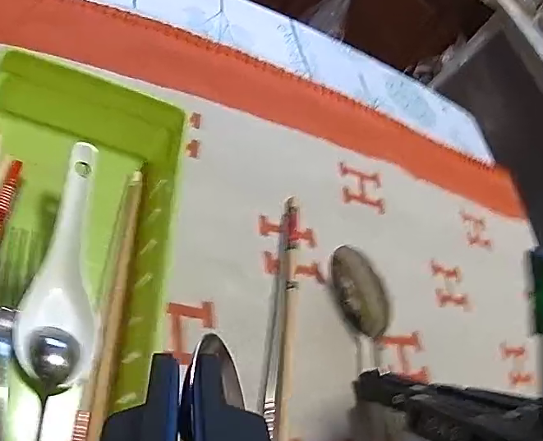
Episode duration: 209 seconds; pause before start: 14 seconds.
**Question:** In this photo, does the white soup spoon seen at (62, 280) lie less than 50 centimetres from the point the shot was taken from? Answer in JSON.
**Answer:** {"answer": true}

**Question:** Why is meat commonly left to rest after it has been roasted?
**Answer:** Resting allows the meat to retain more of its juices when it is carved.

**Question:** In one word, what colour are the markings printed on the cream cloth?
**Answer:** Orange

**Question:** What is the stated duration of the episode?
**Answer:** 209 seconds

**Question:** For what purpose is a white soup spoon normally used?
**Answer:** It is normally used for eating soup and other liquid foods.

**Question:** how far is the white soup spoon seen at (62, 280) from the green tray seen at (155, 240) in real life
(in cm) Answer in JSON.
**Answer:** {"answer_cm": 5.1}

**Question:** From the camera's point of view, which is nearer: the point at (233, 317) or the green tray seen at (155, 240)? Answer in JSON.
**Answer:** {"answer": "green tray seen at (155, 240)"}

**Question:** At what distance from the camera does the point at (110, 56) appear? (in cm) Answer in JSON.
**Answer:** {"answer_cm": 35.3}

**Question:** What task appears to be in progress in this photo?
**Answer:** Eating utensils appear to be being sorted or moved between a container and the table.

